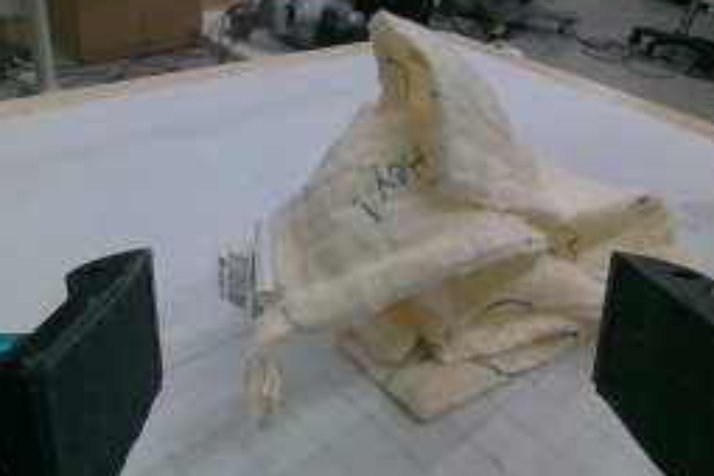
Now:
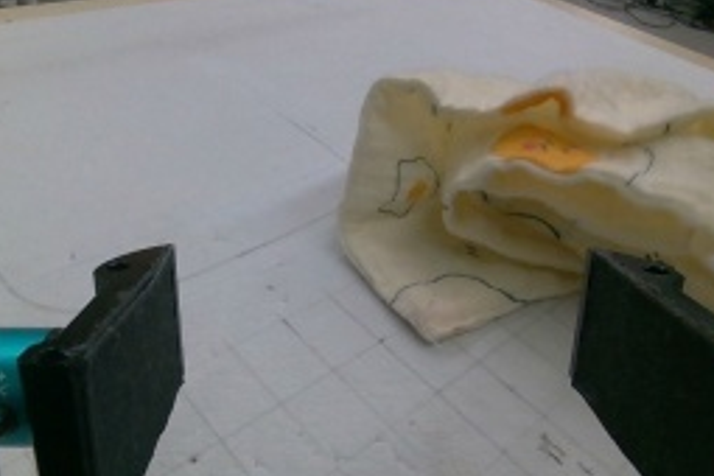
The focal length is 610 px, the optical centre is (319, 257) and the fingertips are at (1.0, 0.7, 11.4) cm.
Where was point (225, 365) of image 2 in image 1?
[222, 446]
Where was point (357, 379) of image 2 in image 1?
[346, 456]
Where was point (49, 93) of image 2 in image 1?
[62, 183]
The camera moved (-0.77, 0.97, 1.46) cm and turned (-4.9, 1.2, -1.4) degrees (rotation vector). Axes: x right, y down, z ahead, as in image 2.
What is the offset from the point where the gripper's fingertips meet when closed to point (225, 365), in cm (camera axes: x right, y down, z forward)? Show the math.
Same point in image 1: (222, 446)
Lens distortion: small
Without the rotation = (222, 446) rotated by (4.9, -1.2, 1.4) degrees = (207, 388)
Shift in y = 388 - 365 = 23 px
Pixels from centre = 388 - 257 = 131 px
Depth = (focal length × move down - pixels from centre × move ahead) / shift = (610 × 0.97 - 131 × 1.46) / 23 = (591.7 - 191.26) / 23 = 400.44 / 23 = 17.4 cm
Right of the camera = (x - centre x) × depth / focal length = (225 - 319) × 17.4 / 610 = -2.7 cm
Down from the camera = (y - centre y) × depth / focal length = (365 - 257) × 17.4 / 610 = 3.1 cm
Offset = (right, down, depth) - fingertips = (-2.7, 3.1, 17.4) - (1.0, 0.7, 11.4) = (-3.7, 2.4, 6.0) cm
If I closed now, would that point be between the fingertips? no
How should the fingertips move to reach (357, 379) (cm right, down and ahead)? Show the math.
Same point in image 1: (346, 456)
Lens distortion: small
Without the rotation = (346, 456) rotated by (4.9, -1.2, 1.4) degrees = (329, 400)
Shift in x = 329 - 357 = -28 px
Pixels from centre = 329 - 319 = 10 px
Depth = (focal length × move right - pixels from centre × move ahead) / shift = (610 × (-0.77) - 10 × 1.46) / (-28) = (-469.7 - 14.6) / (-28) = -484.3 / (-28) = 17.3 cm
Right of the camera = (x - centre x) × depth / focal length = (357 - 319) × 17.3 / 610 = 1.1 cm
Down from the camera = (y - centre y) × depth / focal length = (379 - 257) × 17.3 / 610 = 3.5 cm
Offset = (right, down, depth) - fingertips = (1.1, 3.5, 17.3) - (1.0, 0.7, 11.4) = (0.1, 2.8, 5.9) cm
If I closed now, would that point be between the fingertips? no
